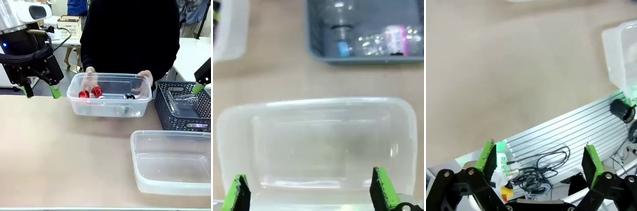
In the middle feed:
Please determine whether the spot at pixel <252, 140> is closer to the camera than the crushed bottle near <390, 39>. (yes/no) no
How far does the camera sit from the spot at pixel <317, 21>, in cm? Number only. 37.0
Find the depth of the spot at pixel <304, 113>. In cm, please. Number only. 43.8
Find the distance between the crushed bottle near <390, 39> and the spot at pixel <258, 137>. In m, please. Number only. 0.322
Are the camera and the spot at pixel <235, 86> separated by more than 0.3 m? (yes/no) yes
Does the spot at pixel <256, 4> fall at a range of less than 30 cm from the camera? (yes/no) no
